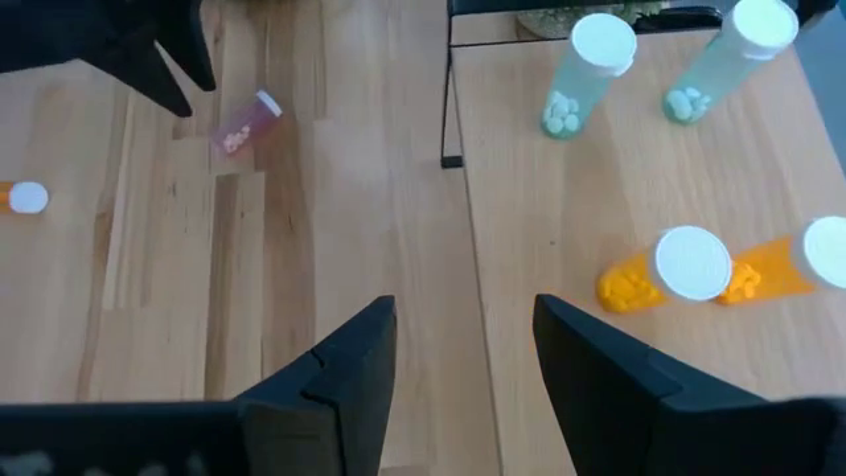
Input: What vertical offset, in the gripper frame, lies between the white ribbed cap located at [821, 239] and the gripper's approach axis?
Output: Up by 0.3 cm.
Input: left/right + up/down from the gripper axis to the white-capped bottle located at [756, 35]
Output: Right by 12.1 cm, then up by 7.2 cm.
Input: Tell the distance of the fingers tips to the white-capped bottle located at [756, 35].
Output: Roughly 17.0 cm.
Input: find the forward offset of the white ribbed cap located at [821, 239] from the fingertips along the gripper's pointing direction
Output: Roughly 4.3 cm.
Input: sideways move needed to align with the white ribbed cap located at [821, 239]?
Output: Right by 12.5 cm.
